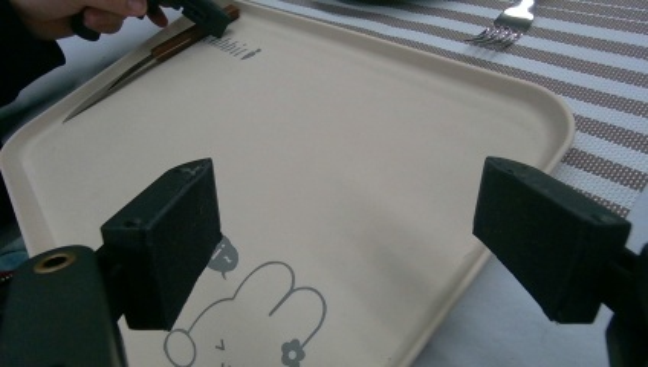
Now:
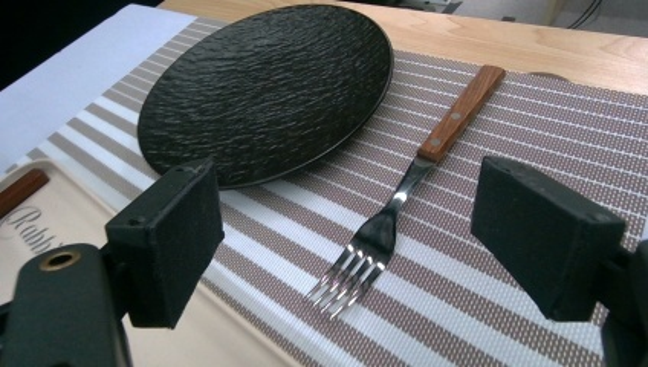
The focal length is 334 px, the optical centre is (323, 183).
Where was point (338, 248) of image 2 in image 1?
[482, 28]
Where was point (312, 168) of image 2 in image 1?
out of view
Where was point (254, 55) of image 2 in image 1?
out of view
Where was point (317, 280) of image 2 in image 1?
[468, 45]
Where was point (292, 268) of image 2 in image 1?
[447, 40]
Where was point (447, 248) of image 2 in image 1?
[581, 20]
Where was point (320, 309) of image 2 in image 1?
[473, 58]
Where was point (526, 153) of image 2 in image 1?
out of view
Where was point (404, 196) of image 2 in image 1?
out of view
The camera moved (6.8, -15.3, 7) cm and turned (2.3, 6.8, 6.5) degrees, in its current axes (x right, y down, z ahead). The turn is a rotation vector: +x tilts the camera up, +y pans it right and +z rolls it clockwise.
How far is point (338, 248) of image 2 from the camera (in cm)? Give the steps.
Match in image 1: (482, 28)
Lens distortion: small
With the camera's turn undone = (482, 28) rotated by (-2.3, -6.8, -6.5) degrees = (417, 37)
Shift in y = 37 − 248 = -211 px
Pixels from centre = 37 − 183 = -146 px
Depth = (focal length × move down − pixels from centre × move ahead) / shift = (334 × (-15.3) − (-146) × 7) / (-211) = (-5110.2 − (-1022)) / (-211) = -4088.2 / (-211) = 19.4 cm
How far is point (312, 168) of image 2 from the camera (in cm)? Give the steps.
Match in image 1: out of view, so can't triangulate
Depth by eye ≈ 22.9 cm
